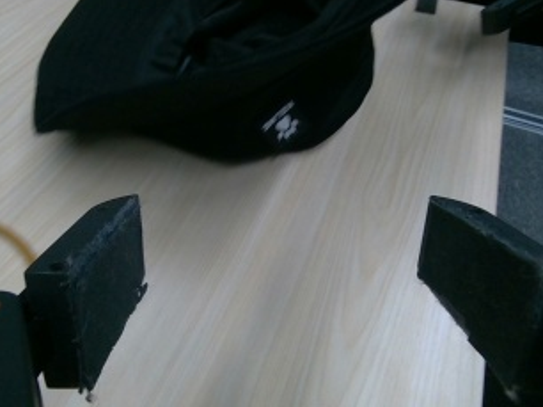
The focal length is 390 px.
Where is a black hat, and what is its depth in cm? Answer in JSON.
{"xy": [137, 64], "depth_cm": 30.3}
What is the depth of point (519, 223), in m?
1.007
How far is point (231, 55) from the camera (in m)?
0.339
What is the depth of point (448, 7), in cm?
40.8
